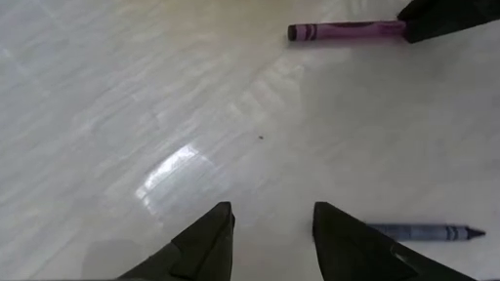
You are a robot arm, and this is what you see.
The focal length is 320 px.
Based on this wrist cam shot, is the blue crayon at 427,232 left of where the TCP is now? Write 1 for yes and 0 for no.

0

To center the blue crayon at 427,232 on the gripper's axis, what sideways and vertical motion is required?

83 mm right, 33 mm down

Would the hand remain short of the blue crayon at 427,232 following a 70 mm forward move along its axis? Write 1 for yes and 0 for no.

0

